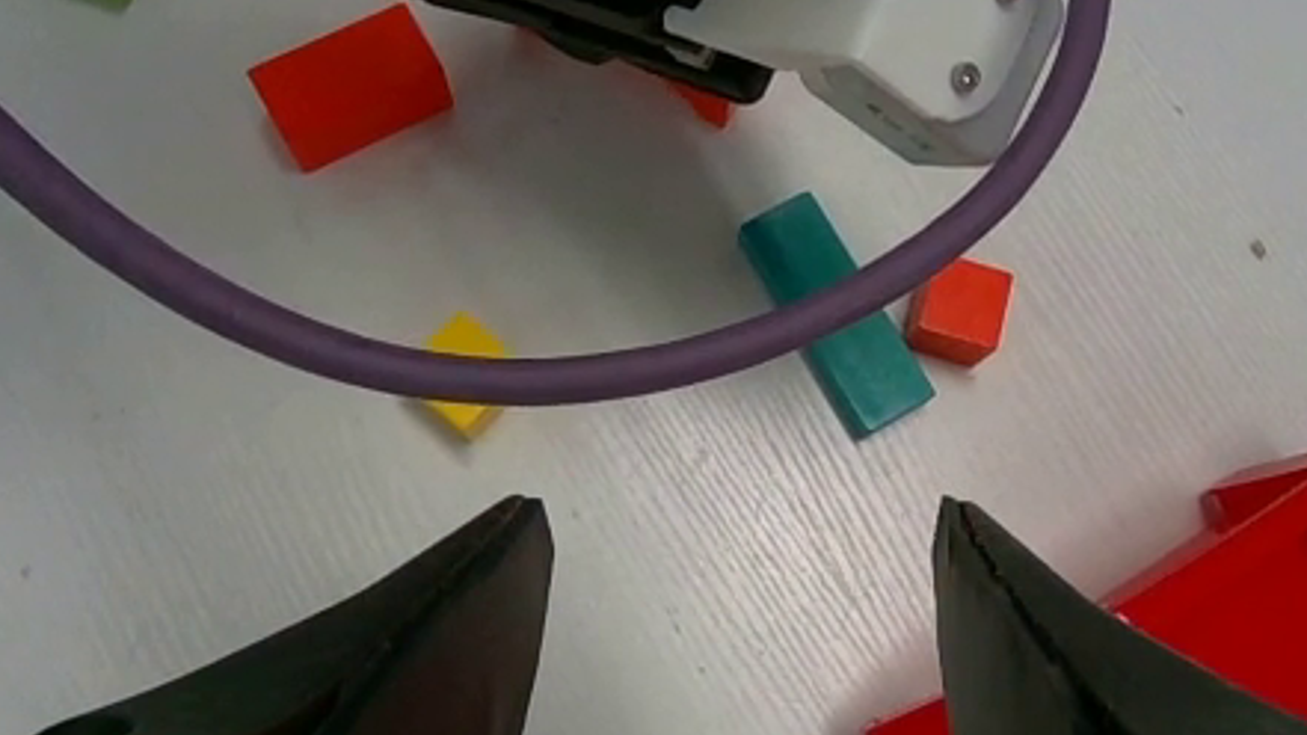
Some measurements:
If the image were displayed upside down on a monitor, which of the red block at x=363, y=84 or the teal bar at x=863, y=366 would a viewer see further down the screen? The red block.
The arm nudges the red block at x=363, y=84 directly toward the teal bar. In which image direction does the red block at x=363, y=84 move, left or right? Right.
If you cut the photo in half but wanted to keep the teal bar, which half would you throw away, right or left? Left.
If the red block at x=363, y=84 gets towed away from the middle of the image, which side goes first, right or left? Left.
